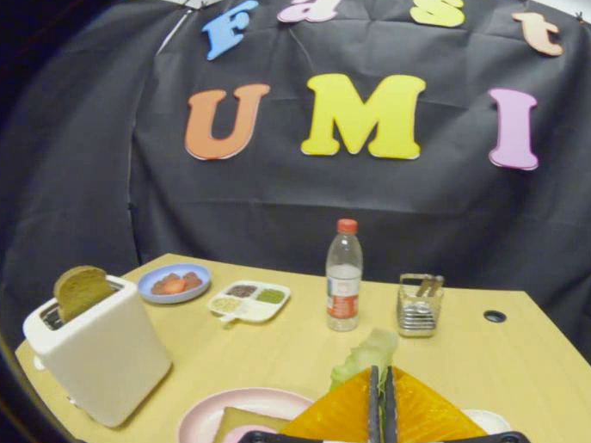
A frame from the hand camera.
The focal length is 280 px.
need distance the point at (430,77) to the white divided dish located at (250,302)
Reply in plain English. The distance is about 88.6 centimeters.
Give me the depth of the white divided dish located at (250,302). Reply in plain English. 60.3 centimeters, roughly.
checking depth order, the metal holder located at (421,309) or the wooden table located at (524,381) nearer the camera? Reply in plain English. Going with the wooden table.
For this image, determine the depth of the point at (495,190). Reply in plain English. Approximately 67.0 centimeters.
i need the depth for the point at (430,77)
Reply in plain English. About 68.8 centimeters.
Compute the norm of the vector from the metal holder located at (421,309) to the wooden table located at (524,381). Reply in plain English. Close to 24.9 centimeters.
